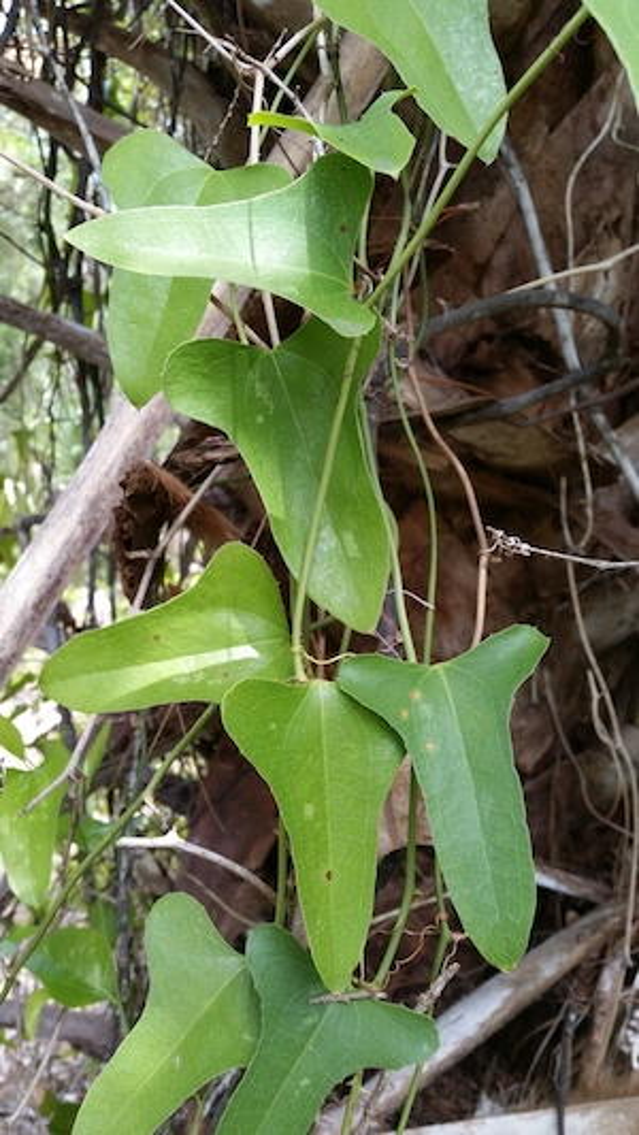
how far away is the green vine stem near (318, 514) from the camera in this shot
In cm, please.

34.0

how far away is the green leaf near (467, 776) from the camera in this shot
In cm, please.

32.6

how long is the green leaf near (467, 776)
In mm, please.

73

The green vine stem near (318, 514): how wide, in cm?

0.2

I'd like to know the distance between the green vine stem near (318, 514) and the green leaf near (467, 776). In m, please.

0.073

